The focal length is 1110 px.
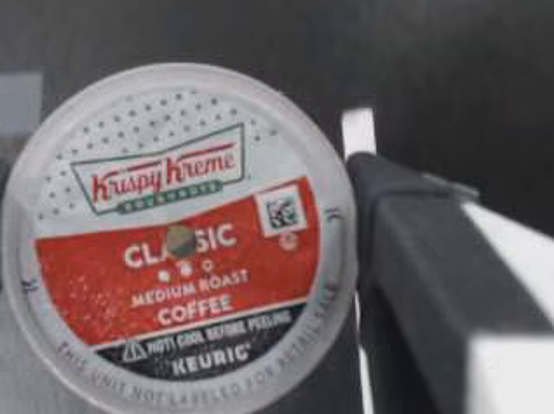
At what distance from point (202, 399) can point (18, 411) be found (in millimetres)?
193

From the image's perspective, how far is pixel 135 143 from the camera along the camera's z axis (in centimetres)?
11.9

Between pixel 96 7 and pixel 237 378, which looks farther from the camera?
pixel 96 7

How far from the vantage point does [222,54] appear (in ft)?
1.140

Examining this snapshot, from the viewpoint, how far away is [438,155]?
12.91 inches

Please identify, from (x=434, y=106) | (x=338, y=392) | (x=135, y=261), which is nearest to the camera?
(x=135, y=261)

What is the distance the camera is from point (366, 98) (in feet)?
1.109

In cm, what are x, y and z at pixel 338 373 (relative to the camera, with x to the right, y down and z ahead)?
(1.6, 4.4, 30.1)

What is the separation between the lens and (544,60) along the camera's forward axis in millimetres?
342

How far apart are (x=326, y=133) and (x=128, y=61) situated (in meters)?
0.067

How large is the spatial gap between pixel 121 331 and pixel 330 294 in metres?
0.023

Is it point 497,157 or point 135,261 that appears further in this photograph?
point 497,157

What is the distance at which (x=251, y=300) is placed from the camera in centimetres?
12.0

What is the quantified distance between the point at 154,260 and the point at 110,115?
1.6cm

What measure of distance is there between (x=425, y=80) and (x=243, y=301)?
231mm

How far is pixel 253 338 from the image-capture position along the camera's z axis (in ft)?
0.392

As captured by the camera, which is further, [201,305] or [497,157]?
[497,157]

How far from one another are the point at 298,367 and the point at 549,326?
48 millimetres

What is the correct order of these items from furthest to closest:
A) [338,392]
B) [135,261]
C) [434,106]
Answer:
[434,106] > [338,392] > [135,261]

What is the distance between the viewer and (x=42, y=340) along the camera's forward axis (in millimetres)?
119

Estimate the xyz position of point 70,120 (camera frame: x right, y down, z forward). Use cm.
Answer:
(-2.2, -0.9, 11.9)

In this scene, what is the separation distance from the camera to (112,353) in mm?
119

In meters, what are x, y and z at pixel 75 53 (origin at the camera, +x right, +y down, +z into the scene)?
(-0.064, -0.049, 0.350)
